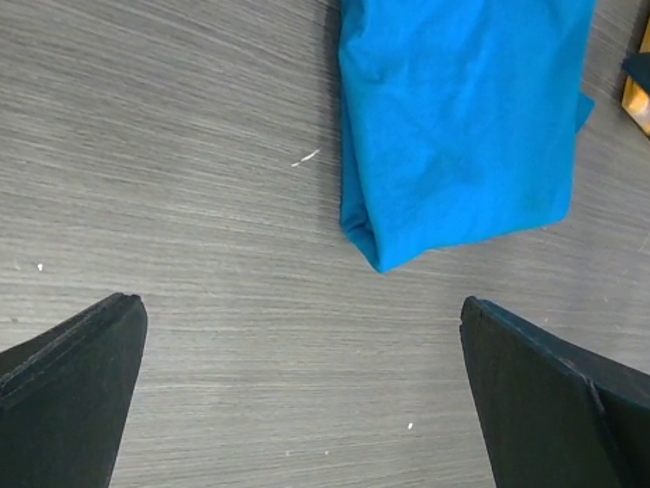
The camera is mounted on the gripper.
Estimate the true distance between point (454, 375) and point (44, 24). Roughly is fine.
38 cm.
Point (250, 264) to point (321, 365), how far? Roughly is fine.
10 cm.
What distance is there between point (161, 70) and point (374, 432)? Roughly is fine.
30 cm.
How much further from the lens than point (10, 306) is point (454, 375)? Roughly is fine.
20 cm.
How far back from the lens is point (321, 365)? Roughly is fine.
38 cm.
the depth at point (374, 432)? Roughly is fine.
42 cm.
